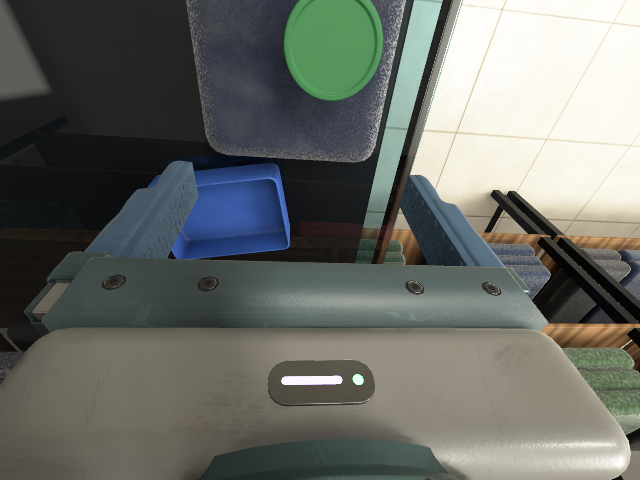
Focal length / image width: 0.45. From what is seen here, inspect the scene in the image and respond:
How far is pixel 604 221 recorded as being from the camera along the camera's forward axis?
1765mm

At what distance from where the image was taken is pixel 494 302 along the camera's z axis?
7.4 cm

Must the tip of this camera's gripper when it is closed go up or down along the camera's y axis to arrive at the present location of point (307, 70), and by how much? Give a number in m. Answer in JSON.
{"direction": "up", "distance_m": 0.120}

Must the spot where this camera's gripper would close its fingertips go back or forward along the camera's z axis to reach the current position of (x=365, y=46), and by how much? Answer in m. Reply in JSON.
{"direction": "forward", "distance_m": 0.095}

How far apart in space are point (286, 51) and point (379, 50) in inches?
3.13

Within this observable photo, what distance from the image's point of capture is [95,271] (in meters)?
0.07

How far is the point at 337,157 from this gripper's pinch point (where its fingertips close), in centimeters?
27.5

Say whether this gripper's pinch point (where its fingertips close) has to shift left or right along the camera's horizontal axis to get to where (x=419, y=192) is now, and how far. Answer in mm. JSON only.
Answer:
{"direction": "right", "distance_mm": 57}

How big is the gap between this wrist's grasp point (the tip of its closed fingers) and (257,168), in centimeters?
32.1

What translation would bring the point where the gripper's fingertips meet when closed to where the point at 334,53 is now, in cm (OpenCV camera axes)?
(2.2, -13.1, 9.7)

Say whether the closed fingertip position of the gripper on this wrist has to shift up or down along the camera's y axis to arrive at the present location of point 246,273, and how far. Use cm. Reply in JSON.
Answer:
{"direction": "down", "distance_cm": 3.8}

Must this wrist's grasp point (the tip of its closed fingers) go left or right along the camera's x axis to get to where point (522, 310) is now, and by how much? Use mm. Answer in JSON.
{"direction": "right", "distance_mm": 58}

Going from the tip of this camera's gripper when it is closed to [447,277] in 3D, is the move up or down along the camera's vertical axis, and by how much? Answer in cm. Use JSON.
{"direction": "down", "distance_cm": 3.9}

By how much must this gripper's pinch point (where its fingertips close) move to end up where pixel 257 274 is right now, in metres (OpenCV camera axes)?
(-0.006, 0.038, -0.087)

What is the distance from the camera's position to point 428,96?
43.0 cm

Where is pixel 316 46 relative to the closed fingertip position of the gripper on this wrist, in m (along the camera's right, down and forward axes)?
(0.006, -0.134, 0.093)

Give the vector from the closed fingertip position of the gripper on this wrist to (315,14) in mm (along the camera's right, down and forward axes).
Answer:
(5, -151, 79)

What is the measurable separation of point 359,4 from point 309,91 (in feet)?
0.24

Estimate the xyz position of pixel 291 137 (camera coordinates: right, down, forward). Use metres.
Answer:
(-0.038, -0.135, 0.394)

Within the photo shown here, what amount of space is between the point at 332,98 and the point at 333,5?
0.224ft
